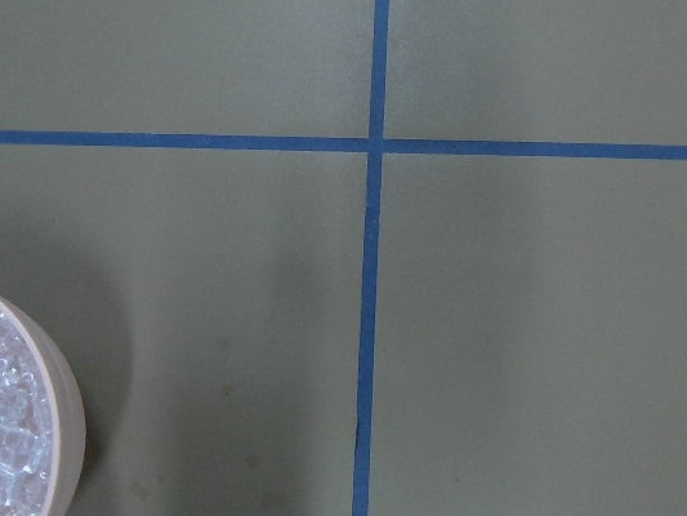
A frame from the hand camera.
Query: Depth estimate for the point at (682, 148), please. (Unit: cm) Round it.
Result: 41
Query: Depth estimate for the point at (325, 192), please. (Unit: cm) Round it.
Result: 41
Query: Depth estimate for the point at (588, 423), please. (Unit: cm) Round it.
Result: 38
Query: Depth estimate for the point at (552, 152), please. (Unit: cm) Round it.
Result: 41
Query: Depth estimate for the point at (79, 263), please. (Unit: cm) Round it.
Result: 41
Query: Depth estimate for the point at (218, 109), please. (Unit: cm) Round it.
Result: 43
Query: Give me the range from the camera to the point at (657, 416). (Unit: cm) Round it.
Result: 38
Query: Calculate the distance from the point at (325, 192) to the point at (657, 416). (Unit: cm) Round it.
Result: 26
